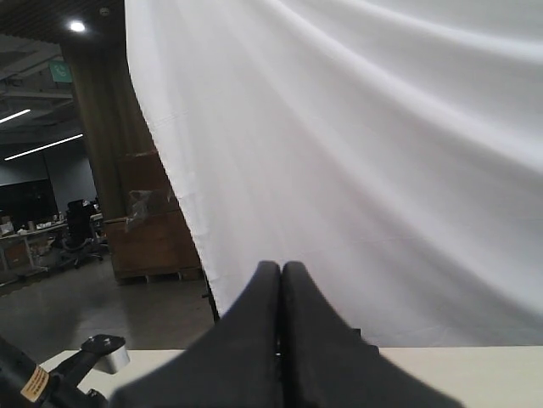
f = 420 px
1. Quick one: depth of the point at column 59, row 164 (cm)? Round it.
643 centimeters
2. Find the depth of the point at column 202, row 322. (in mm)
2843 millimeters
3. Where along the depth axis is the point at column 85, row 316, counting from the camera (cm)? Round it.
356 centimeters
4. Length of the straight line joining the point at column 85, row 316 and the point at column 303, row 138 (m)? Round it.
3.20 meters
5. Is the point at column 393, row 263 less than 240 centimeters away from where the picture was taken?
Yes
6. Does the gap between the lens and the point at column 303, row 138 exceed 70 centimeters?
Yes
